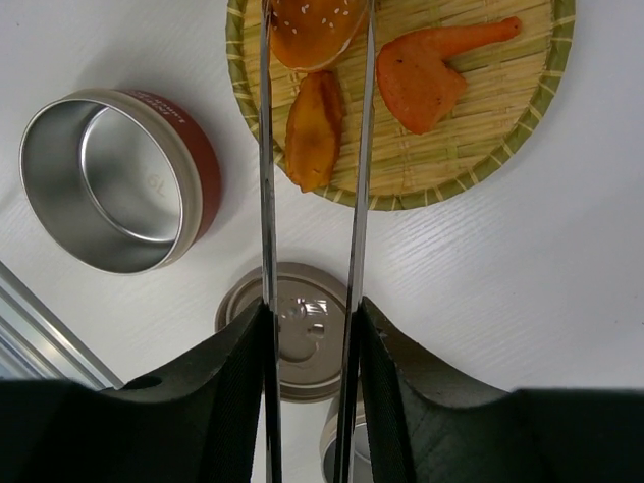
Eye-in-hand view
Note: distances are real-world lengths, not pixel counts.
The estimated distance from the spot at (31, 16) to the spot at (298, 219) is 9 inches.
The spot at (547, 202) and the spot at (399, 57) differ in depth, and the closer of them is the spot at (399, 57).
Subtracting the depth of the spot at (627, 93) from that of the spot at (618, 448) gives -7 inches.
